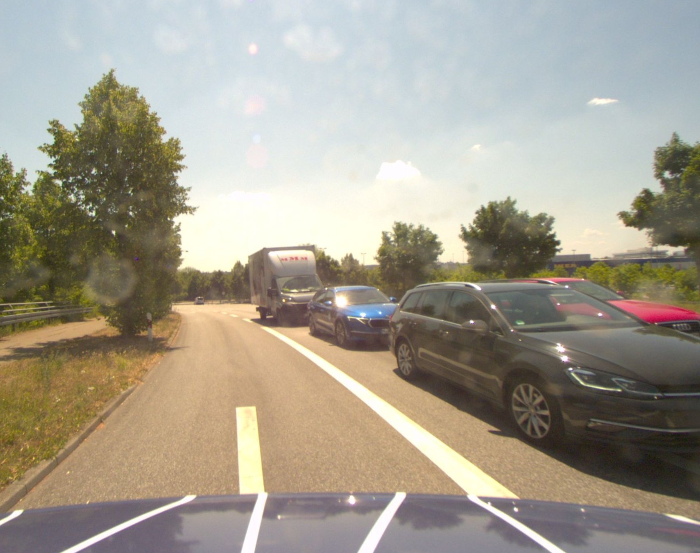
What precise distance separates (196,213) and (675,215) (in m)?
22.3

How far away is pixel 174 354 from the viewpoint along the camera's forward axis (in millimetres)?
10032

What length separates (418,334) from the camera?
19.7ft

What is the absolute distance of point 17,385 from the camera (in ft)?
18.5

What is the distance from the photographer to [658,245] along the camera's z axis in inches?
993

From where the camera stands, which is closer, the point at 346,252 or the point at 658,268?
the point at 658,268

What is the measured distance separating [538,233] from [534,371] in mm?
34686

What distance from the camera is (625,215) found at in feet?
81.8

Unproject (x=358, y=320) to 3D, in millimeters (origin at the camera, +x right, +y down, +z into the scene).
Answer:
(78, 1016, 9569)

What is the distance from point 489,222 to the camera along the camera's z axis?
3766 centimetres

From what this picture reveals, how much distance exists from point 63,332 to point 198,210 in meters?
8.35

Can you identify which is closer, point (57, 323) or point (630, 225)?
point (57, 323)

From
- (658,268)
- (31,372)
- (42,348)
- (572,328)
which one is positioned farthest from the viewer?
(658,268)

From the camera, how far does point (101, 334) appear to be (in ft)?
46.0

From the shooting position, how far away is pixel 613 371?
12.9 ft

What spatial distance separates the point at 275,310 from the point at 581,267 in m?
44.0

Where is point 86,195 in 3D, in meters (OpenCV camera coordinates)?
(-8.18, -2.54, 11.29)

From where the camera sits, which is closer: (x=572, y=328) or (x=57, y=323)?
(x=572, y=328)

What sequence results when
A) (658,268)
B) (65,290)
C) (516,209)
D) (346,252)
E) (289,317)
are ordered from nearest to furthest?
1. (289,317)
2. (65,290)
3. (516,209)
4. (658,268)
5. (346,252)

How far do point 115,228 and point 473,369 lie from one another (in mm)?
10371

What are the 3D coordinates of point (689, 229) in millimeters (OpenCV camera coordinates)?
(16441, -2289, 24839)

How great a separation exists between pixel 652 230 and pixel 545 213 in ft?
38.3

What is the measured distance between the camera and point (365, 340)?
933 centimetres
